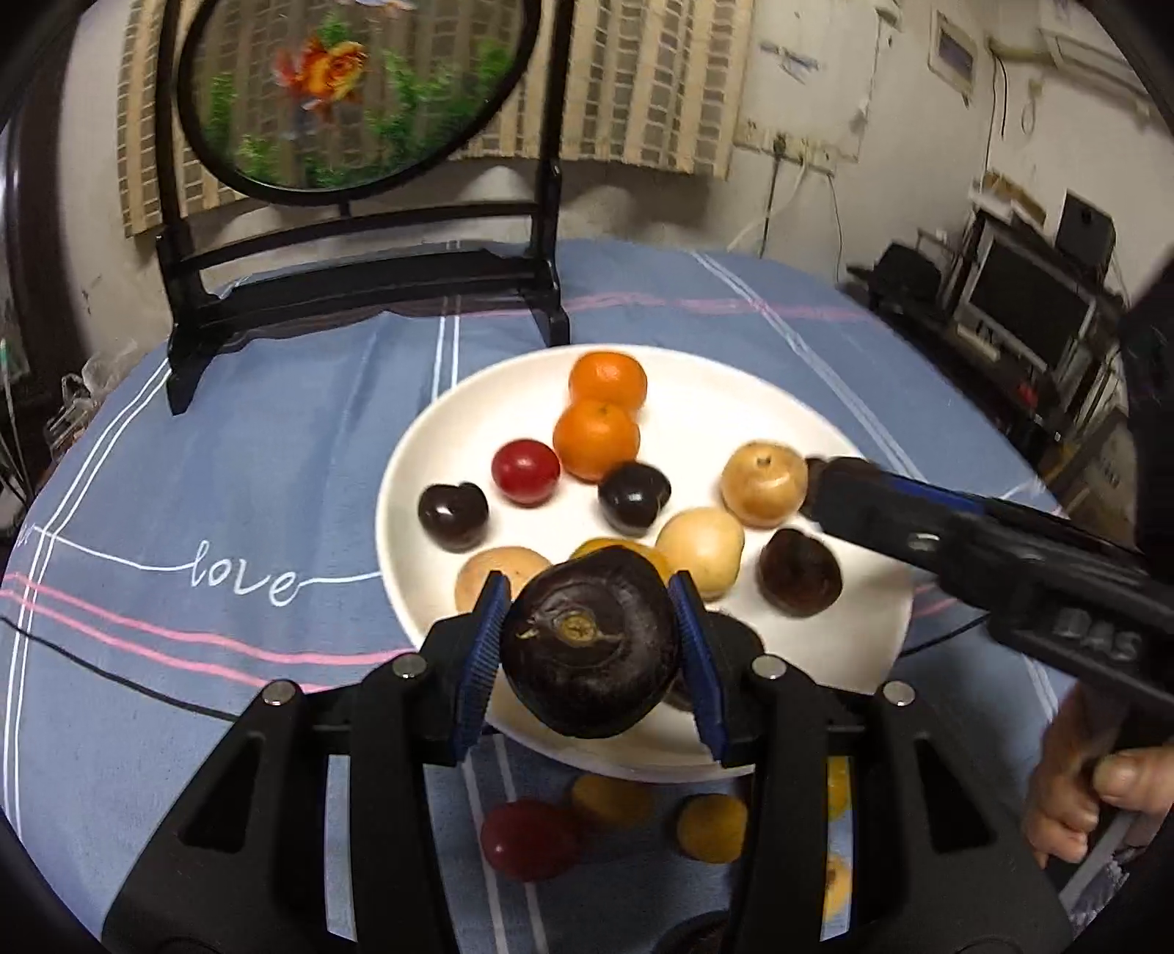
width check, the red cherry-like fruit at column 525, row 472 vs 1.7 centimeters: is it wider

Yes

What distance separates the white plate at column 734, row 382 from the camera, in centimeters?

28.8 centimeters

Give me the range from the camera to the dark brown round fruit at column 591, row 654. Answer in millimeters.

95 millimeters

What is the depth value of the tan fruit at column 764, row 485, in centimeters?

20.9 centimeters

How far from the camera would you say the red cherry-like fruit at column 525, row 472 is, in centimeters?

20.9 centimeters

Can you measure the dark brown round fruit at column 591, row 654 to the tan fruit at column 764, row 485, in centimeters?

14.7 centimeters

